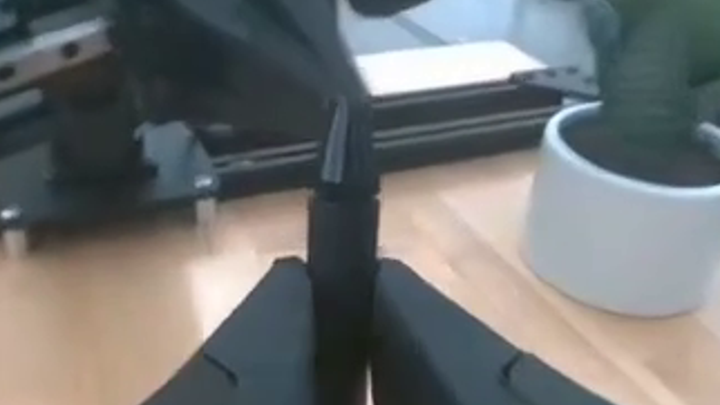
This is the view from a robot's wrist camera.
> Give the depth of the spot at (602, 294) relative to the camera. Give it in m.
0.38 m.
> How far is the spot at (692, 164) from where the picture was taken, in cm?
37 cm.
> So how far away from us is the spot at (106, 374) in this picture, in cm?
31 cm.
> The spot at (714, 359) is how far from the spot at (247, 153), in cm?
27 cm.
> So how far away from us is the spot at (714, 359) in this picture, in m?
0.36 m.
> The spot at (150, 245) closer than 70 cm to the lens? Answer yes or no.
Yes.
